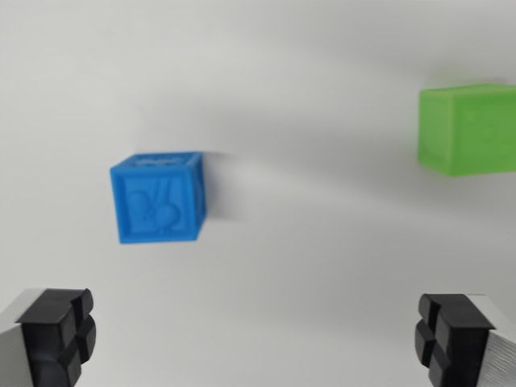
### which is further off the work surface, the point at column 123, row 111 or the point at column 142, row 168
the point at column 142, row 168

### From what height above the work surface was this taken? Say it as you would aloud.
thirty-one centimetres

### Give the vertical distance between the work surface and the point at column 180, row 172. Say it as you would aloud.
five centimetres

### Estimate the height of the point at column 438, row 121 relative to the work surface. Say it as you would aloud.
three centimetres

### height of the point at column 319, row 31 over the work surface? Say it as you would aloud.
zero centimetres

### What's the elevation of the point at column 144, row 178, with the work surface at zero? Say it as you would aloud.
five centimetres

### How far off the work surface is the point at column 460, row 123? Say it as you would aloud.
five centimetres

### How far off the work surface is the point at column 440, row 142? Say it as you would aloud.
four centimetres

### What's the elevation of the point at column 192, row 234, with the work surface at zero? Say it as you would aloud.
five centimetres

